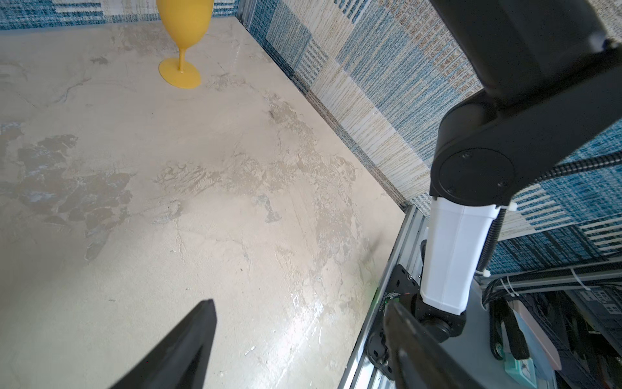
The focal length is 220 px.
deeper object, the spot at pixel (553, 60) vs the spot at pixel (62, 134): The spot at pixel (62, 134)
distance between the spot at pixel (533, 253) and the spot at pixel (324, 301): 54.6 cm
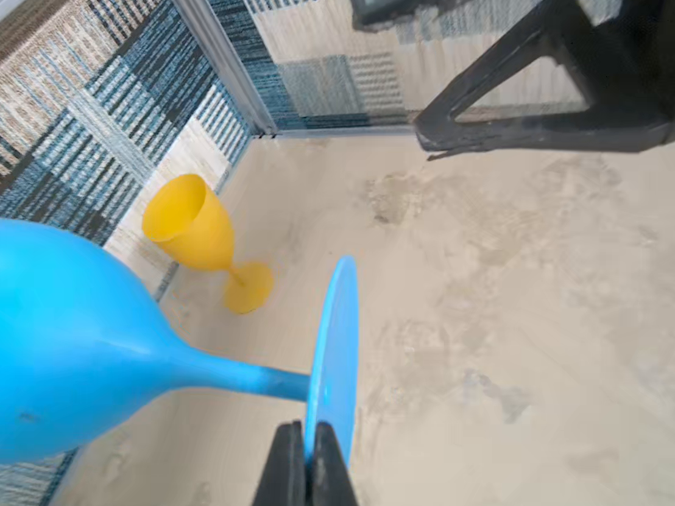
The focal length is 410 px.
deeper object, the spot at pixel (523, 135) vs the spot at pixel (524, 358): The spot at pixel (524, 358)
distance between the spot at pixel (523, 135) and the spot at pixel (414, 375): 31.4 cm
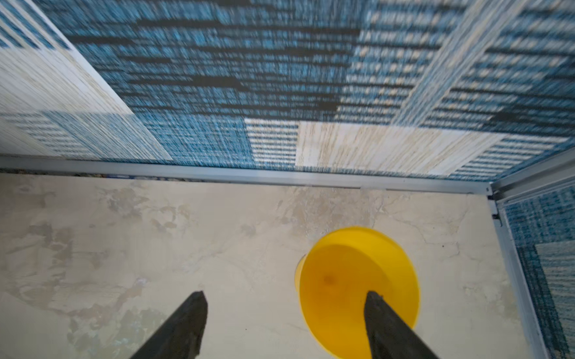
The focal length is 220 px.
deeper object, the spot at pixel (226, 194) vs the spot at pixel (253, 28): The spot at pixel (226, 194)
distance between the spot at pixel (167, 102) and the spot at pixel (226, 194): 14.7 cm
